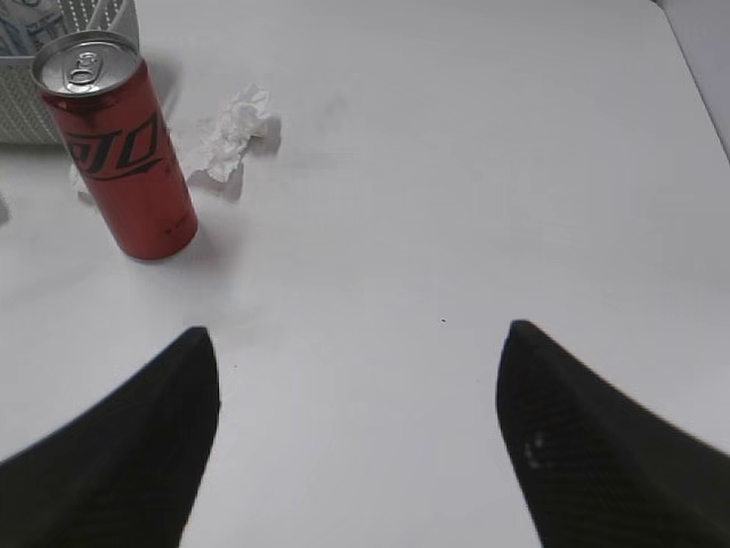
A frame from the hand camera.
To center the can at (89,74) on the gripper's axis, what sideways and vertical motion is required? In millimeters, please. Shift 132 mm left and 38 mm up.
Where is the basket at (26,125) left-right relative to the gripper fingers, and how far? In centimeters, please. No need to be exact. Should be 24 cm left.
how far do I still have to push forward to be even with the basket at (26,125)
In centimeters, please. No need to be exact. About 32 cm, forward only.
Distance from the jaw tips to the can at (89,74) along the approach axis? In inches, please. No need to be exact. The can at (89,74): 8 in.
